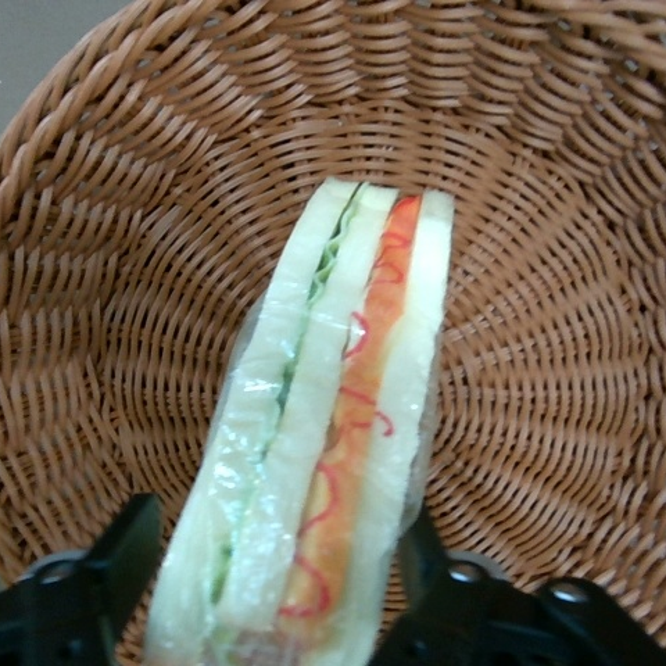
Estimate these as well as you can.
Query: Distance and direction, both horizontal and vertical, from the gripper's aim to the sandwich at (325, 416), in mm?
Result: 13 to the right, then 38 up
